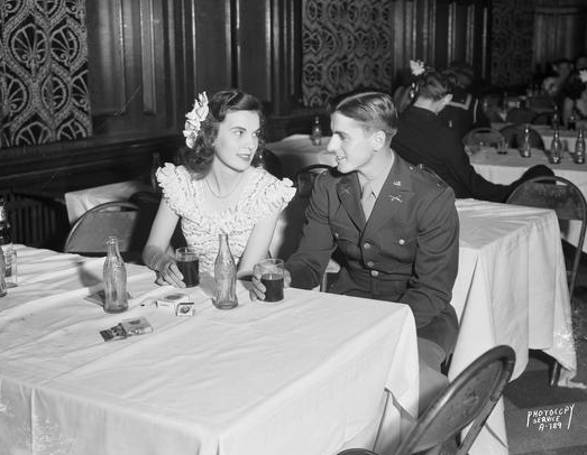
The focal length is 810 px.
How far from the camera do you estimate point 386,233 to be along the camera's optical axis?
2.72m

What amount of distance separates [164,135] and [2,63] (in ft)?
4.71

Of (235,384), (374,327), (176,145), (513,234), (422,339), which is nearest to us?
(235,384)

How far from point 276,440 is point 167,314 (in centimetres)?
64

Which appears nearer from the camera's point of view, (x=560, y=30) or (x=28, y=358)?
(x=28, y=358)

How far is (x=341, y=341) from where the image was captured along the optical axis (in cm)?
194

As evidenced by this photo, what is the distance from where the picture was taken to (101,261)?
8.75 ft

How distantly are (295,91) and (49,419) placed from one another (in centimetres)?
594

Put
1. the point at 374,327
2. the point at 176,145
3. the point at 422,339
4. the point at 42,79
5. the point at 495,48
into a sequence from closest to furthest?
the point at 374,327 < the point at 422,339 < the point at 42,79 < the point at 176,145 < the point at 495,48

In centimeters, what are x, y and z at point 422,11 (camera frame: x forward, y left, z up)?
(918, -146, 244)

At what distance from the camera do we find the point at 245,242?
300cm

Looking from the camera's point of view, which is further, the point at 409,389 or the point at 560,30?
the point at 560,30

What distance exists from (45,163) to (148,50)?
130 cm

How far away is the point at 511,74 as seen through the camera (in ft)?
37.8

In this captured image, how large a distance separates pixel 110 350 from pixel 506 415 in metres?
1.95

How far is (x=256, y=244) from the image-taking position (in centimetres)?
288

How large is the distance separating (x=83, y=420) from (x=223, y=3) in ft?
17.3

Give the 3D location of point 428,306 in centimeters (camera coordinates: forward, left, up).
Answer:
(265, -44, -26)

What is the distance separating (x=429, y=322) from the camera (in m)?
2.69

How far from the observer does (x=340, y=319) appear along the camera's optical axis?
2.09 m

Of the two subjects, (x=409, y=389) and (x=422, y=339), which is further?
(x=422, y=339)

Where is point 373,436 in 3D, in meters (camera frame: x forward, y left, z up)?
(2.21, -0.22, -0.57)

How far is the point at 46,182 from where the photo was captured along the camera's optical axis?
16.6 ft
